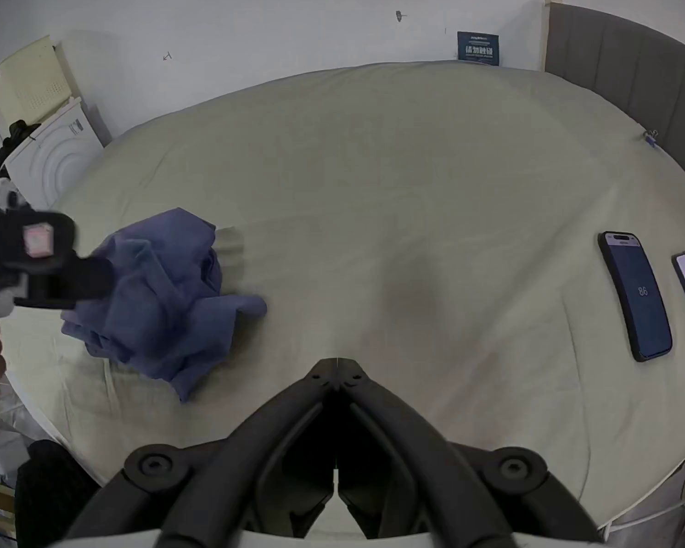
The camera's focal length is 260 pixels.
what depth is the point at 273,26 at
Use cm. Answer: 64.2
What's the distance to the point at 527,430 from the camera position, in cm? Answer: 13.3
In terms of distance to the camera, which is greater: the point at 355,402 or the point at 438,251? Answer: point at 438,251
